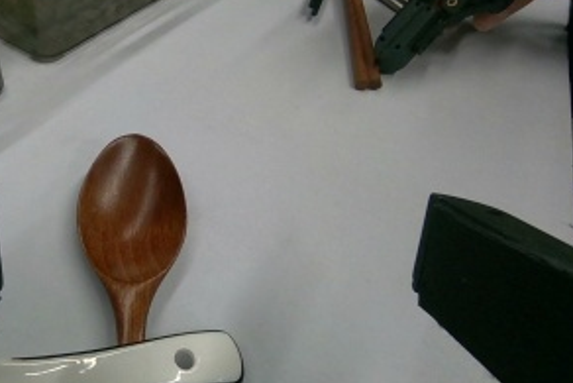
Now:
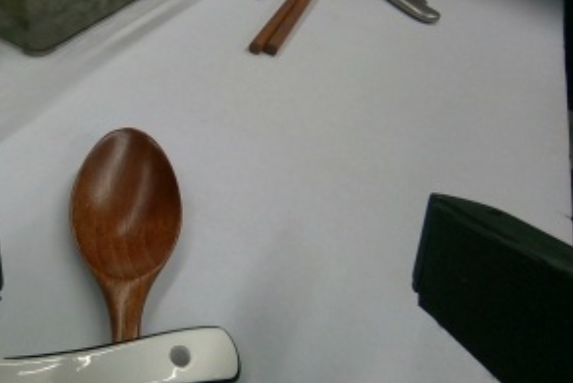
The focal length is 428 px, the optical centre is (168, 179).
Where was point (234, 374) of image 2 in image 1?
[238, 377]
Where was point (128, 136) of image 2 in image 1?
[135, 142]
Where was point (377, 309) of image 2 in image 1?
[380, 315]
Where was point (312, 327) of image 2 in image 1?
[315, 332]
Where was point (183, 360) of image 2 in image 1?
[187, 363]
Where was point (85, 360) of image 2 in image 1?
[90, 362]
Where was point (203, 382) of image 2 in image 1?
out of view
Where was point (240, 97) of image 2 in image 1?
[245, 104]
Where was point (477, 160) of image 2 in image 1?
[481, 168]
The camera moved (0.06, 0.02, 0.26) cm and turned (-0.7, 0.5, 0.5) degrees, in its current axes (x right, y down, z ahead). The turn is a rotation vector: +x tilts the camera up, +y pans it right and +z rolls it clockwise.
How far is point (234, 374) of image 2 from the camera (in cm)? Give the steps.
In image 1: (238, 377)
Lens distortion: small
Corrected for the turn = (238, 377) rotated by (0.7, -0.5, -0.5) degrees = (235, 370)
Shift in y = 370 - 374 = -4 px, too small to triangulate
Depth by eye: about 12.8 cm
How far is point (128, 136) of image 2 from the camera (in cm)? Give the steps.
In image 1: (135, 142)
Lens distortion: small
Corrected for the turn = (135, 142) rotated by (0.7, -0.5, -0.5) degrees = (131, 137)
Shift in x = 131 - 128 = 3 px, too small to triangulate
Depth by eye: about 17.8 cm
